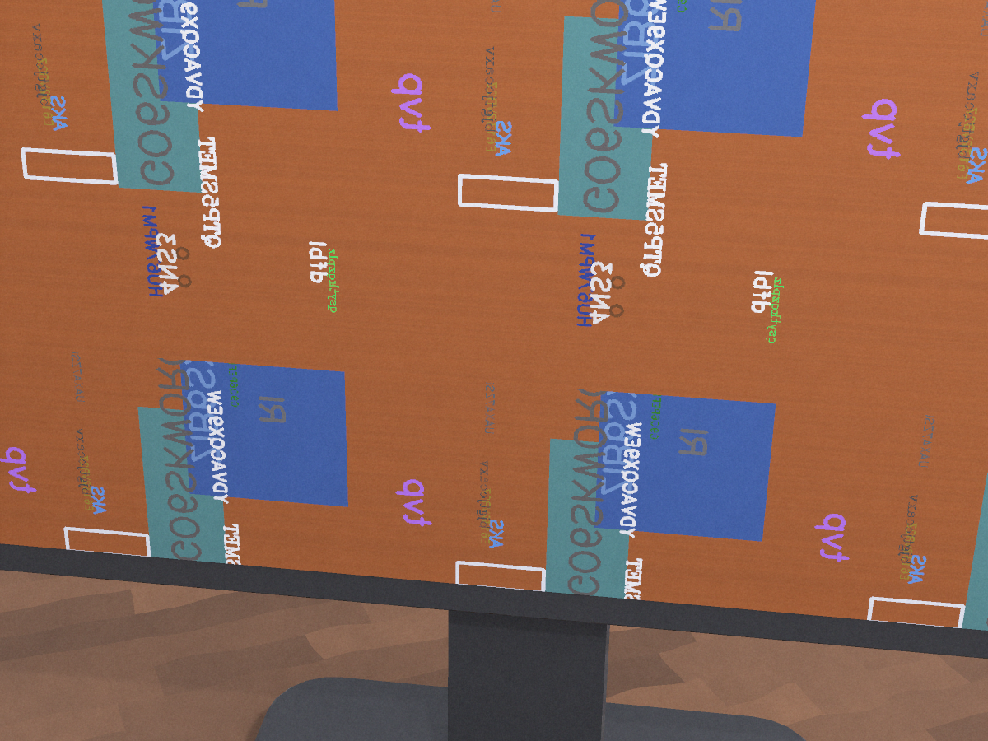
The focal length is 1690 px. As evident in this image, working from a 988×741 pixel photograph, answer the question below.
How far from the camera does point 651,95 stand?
48.6 centimetres

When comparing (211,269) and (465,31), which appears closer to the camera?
(465,31)

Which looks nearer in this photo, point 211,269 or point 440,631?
point 211,269

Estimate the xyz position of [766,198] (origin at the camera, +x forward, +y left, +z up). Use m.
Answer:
(0.495, -0.080, 0.050)

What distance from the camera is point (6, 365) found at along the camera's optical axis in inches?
21.86

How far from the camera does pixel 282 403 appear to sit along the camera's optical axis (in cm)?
54.7

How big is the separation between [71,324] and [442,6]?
16.3 centimetres

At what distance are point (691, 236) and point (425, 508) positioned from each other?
13.0 cm

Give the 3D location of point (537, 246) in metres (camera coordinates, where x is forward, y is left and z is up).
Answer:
(0.512, -0.013, 0.037)

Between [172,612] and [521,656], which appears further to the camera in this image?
[172,612]

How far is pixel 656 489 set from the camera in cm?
54.3

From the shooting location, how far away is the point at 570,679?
0.592 m

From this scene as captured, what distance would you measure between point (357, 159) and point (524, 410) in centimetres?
9.6

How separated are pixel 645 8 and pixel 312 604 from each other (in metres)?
0.379

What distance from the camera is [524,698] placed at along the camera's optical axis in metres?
0.598

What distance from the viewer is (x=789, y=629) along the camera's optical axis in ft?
1.835

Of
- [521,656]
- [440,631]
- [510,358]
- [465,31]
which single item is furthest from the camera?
[440,631]

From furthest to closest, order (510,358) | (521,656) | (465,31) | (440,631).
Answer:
(440,631) → (521,656) → (510,358) → (465,31)

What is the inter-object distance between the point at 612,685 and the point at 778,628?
16.9 cm

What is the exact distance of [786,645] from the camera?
74.4cm

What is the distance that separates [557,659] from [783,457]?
4.56 inches

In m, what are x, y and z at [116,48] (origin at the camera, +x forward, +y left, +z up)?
(0.502, 0.112, 0.096)

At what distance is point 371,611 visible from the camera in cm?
76.3
